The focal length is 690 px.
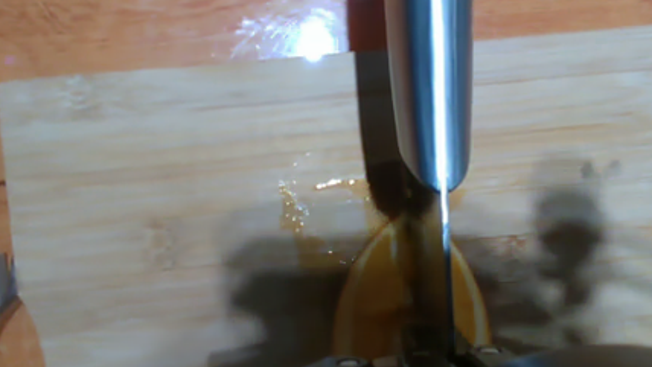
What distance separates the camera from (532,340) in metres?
0.261

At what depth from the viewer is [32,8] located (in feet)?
0.861

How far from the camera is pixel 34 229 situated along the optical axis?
24.7 centimetres

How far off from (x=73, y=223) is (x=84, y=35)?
7.3 cm

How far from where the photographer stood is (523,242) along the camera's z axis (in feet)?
0.854

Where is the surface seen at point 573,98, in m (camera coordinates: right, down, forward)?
(0.093, -0.032, 0.261)

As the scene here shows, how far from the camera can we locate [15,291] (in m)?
0.262

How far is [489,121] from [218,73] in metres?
0.102

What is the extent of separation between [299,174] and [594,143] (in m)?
0.112

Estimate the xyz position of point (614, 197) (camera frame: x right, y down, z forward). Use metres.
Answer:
(0.108, 0.005, 0.262)

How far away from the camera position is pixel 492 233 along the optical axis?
0.259 m

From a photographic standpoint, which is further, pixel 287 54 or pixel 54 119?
pixel 287 54

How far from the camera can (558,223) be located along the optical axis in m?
0.261

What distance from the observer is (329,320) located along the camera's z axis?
0.838 feet

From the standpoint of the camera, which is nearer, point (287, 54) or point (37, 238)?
point (37, 238)

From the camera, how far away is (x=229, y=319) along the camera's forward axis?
0.829ft

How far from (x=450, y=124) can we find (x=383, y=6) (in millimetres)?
99

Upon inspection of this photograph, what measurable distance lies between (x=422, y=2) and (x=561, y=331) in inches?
5.68

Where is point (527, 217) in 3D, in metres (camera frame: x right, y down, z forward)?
(0.076, 0.013, 0.260)

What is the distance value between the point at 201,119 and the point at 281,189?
0.127ft
